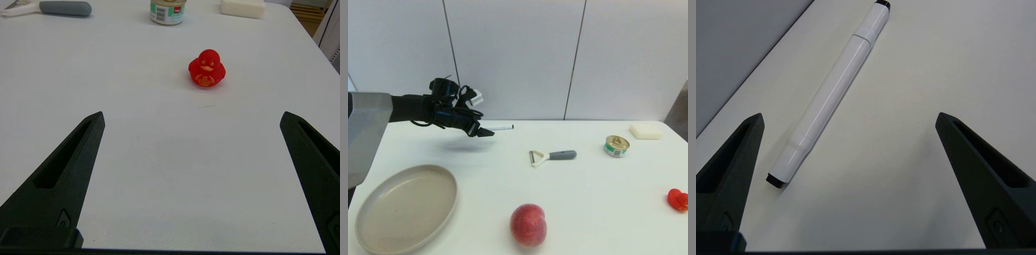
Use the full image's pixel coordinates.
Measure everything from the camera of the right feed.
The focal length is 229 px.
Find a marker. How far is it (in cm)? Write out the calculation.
Position in the image: (832, 90)
Opposite edges: (820, 87), (841, 100)
Size in the image = √((841 − 820)² + (100 − 87)²) = 25 px
Physical size ≈ 1.8 cm
Depth = focal length × physical size / size in the image = 229 × 1.8 / 25 = 16.5 cm
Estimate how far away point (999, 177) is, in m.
0.08
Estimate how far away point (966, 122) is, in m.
0.16
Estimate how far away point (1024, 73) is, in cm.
16.3
